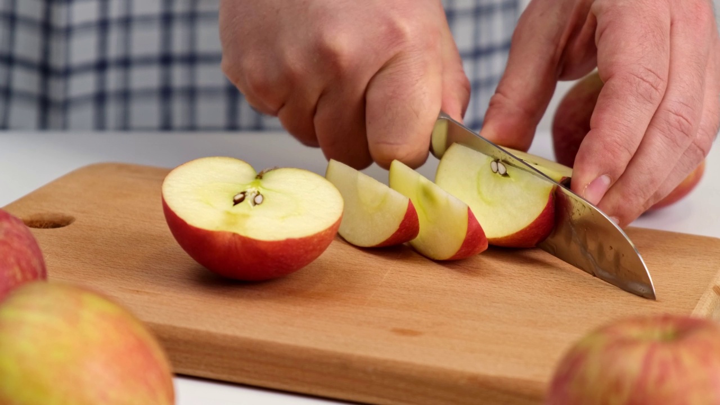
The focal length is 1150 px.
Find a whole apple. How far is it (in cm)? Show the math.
Position in the image: (579, 127)
Edge pixels: (558, 104), (687, 194)
Span in pixels = sqrt((687 - 558)^2 + (194 - 104)^2) = 157 px
Real span ≈ 7.9 cm
Depth = focal length * real span / span in pixels = 1150 * 7.9 / 157 = 57.9 cm
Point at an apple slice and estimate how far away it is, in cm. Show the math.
Position in the image: (250, 217)
Edge pixels: (163, 205), (337, 227)
Span in pixels = sqrt((337 - 163)^2 + (227 - 205)^2) = 175 px
Real span ≈ 6.6 cm
Depth = focal length * real span / span in pixels = 1150 * 6.6 / 175 = 43.4 cm
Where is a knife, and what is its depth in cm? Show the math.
Position in the image: (572, 220)
Edge pixels: (439, 117), (655, 292)
Span in pixels = sqrt((655 - 439)^2 + (292 - 117)^2) = 278 px
Real span ≈ 11.4 cm
Depth = focal length * real span / span in pixels = 1150 * 11.4 / 278 = 47.2 cm
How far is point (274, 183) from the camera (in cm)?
45.4
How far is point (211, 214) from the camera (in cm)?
42.9
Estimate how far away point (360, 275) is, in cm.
45.8
